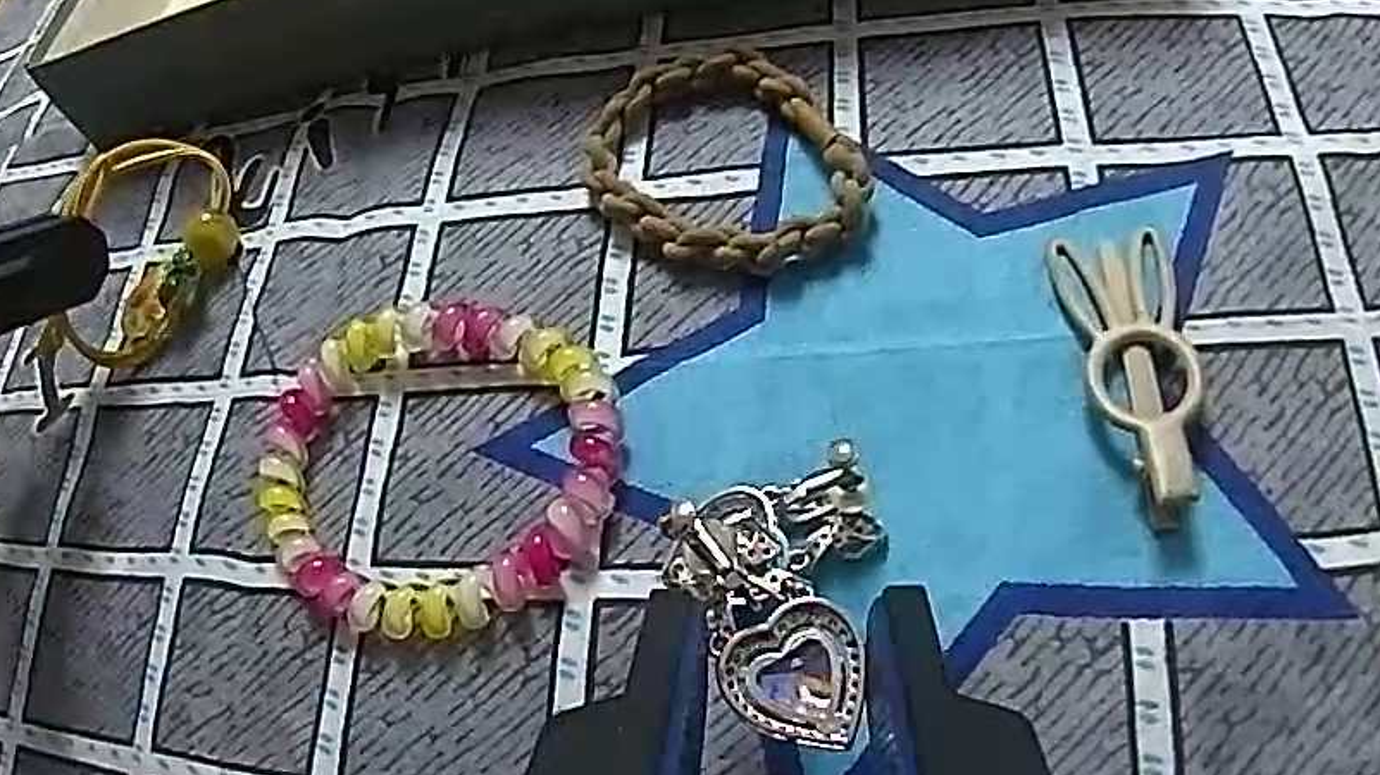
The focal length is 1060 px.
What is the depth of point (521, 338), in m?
0.182
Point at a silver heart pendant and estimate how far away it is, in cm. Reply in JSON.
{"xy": [791, 672], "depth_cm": 12.8}
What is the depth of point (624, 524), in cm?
16.7
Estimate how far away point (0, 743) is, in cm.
16.5
